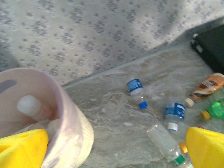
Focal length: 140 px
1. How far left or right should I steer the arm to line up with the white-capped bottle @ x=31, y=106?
9.5 inches to the left
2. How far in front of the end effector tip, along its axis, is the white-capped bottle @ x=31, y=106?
Approx. 10.0 inches
